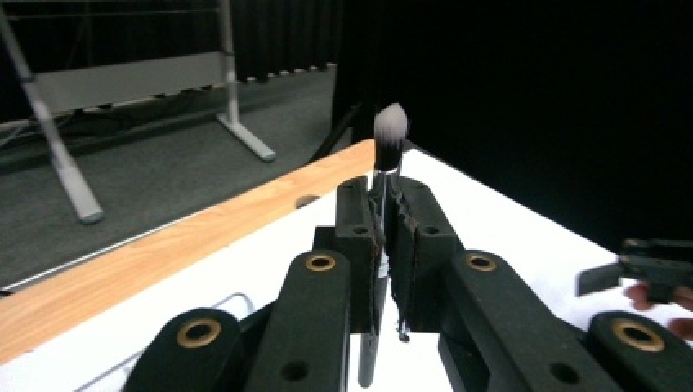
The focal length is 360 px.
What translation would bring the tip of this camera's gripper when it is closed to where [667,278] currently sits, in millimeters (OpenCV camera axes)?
(252, 60, 173)

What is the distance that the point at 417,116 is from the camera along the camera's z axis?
1.480 metres

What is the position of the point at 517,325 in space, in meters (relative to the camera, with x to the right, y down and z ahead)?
(0.027, 0.021, 0.056)

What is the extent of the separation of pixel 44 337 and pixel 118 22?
1745 mm

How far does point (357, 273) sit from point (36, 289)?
1.523 ft

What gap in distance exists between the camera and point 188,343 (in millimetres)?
54

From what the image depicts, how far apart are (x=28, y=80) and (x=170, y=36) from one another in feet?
2.465

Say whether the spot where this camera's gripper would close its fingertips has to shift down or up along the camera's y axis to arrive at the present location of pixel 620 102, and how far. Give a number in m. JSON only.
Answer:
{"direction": "up", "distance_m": 0.263}

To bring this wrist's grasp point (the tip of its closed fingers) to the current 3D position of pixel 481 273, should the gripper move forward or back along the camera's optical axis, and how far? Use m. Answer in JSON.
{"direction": "back", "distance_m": 0.045}

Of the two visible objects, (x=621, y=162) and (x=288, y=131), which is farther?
(x=288, y=131)

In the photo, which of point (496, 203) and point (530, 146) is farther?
point (530, 146)

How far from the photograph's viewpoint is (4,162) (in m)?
1.487

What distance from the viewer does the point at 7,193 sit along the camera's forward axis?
4.447 ft

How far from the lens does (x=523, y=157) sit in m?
1.200

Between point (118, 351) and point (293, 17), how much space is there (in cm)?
246.3

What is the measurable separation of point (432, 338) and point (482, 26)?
1085 millimetres

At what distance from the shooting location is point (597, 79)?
3.175 ft

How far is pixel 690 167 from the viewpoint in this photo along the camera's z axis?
0.894 metres

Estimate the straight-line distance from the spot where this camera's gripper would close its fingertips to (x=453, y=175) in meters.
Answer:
0.540

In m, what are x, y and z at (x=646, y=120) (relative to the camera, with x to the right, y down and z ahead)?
(0.786, -0.200, 0.923)

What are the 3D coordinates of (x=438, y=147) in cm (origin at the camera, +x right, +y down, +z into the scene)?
(37.6, -19.8, 144.8)

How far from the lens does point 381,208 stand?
0.318 feet

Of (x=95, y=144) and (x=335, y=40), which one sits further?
(x=335, y=40)

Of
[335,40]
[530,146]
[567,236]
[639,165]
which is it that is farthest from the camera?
[335,40]

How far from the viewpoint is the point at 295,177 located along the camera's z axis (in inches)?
23.73

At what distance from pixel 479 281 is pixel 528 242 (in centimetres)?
50.3

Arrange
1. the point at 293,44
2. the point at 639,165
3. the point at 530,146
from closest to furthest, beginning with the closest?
the point at 639,165, the point at 530,146, the point at 293,44
